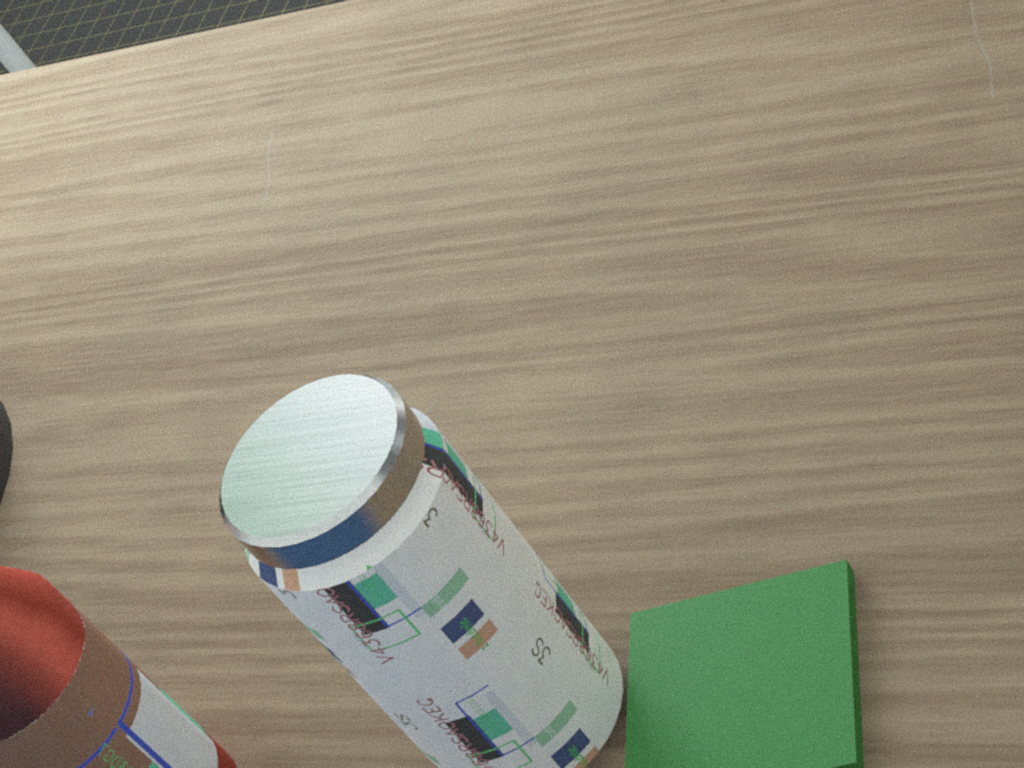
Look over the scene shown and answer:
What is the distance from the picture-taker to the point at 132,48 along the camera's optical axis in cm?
116.8

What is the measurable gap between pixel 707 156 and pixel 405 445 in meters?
0.299

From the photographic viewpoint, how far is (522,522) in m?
0.795

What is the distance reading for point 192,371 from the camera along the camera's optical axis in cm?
95.2

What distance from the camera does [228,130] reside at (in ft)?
3.503

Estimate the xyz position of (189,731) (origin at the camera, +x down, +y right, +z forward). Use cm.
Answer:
(12.0, -11.1, 75.7)

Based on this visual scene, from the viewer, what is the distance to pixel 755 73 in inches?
35.45

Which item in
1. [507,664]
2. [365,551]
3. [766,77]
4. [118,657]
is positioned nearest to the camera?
[365,551]

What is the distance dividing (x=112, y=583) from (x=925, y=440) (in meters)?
0.342

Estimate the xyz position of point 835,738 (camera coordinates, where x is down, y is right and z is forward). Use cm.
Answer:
(10.7, 9.8, 66.1)

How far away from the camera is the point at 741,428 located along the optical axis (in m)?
0.773

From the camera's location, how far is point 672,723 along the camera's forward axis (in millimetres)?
694

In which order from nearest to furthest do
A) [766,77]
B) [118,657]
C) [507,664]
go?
[507,664] < [118,657] < [766,77]

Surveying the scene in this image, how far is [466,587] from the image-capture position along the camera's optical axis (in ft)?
2.114

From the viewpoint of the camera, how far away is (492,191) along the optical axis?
93.4 centimetres

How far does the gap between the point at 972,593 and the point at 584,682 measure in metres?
0.124

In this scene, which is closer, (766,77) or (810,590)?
(810,590)

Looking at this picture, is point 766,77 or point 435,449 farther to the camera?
point 766,77

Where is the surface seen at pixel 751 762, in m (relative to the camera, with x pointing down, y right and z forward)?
(0.116, 0.073, 0.670)

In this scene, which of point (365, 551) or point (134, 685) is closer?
point (365, 551)

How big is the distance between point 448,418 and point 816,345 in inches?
6.01

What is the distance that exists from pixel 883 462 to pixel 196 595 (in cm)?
28.2

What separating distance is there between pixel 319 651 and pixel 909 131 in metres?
0.296
